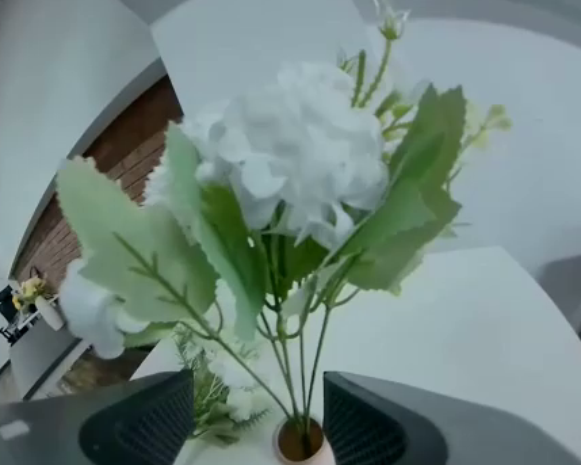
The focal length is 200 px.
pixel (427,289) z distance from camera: 34.4 cm
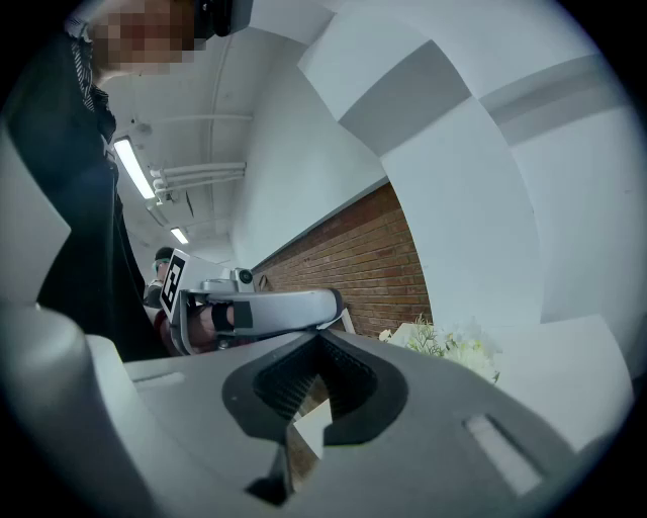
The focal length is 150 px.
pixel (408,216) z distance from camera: 47.3 cm
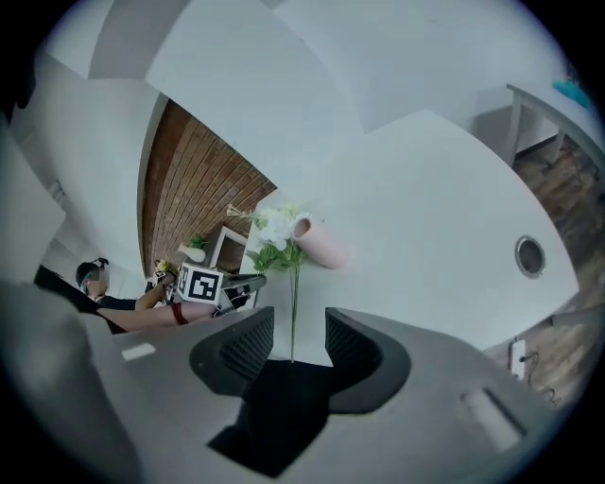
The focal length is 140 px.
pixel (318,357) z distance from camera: 21.5 cm
